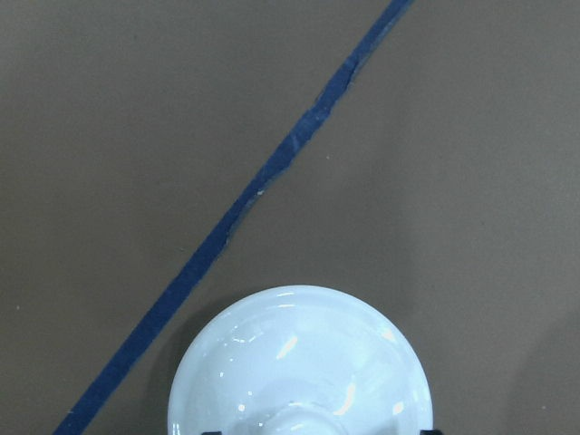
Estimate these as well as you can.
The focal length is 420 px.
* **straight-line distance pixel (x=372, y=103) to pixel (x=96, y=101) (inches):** 5
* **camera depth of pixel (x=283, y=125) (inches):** 8
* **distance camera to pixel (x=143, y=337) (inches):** 7
